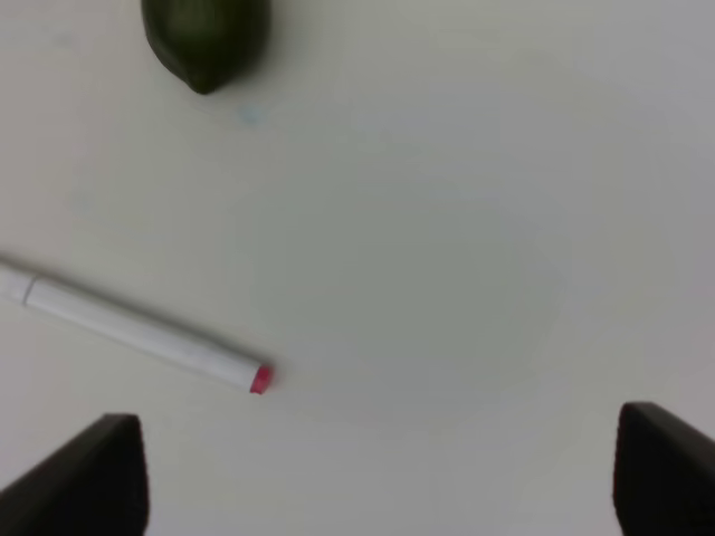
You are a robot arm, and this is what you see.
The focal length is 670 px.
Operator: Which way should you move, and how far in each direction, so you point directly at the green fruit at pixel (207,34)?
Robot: left by 0.063 meters, then up by 0.059 meters
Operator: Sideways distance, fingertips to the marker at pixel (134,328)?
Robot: left by 0.102 meters
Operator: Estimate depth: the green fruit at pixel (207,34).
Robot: approximately 0.269 meters
